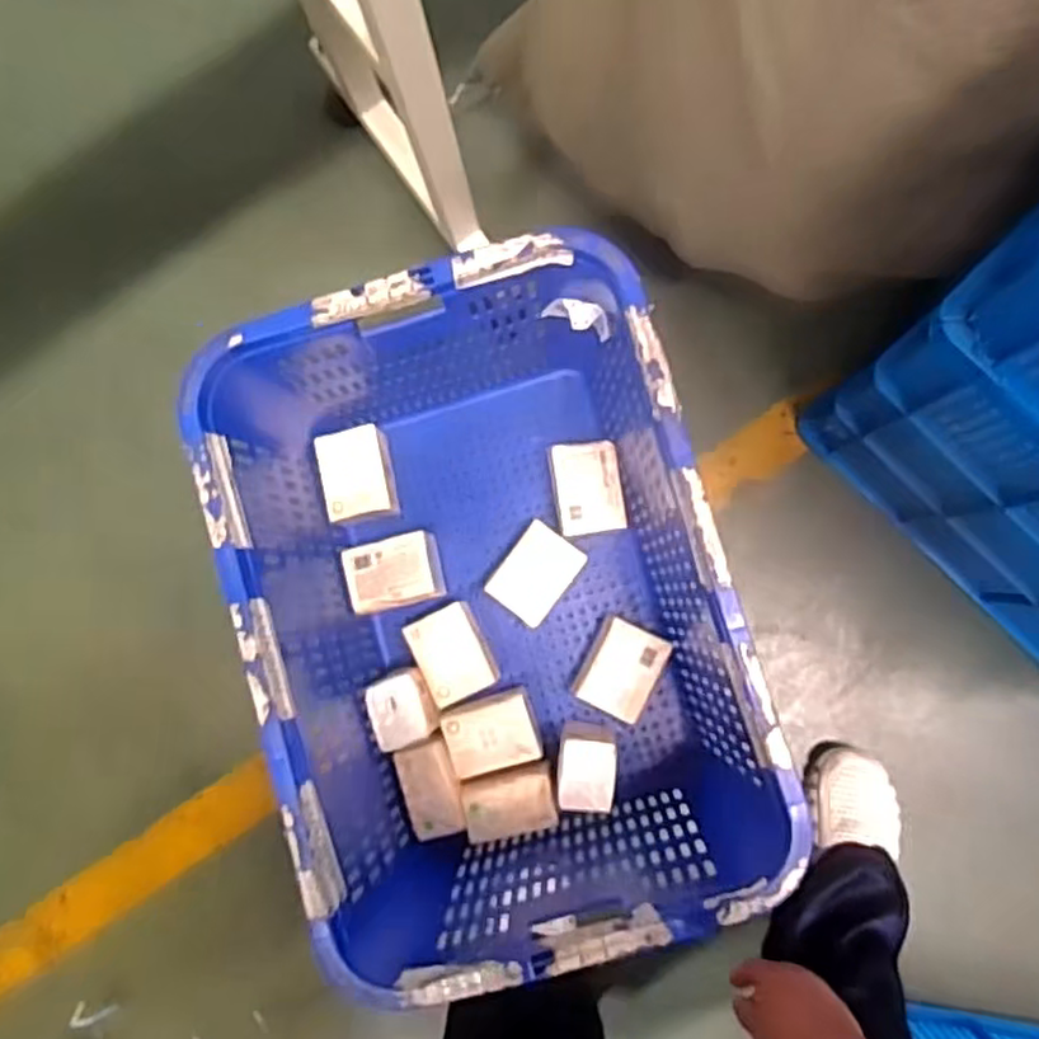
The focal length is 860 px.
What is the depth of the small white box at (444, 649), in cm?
117.7
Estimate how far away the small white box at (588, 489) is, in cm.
118.3
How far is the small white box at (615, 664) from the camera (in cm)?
116.6
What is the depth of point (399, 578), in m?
1.159
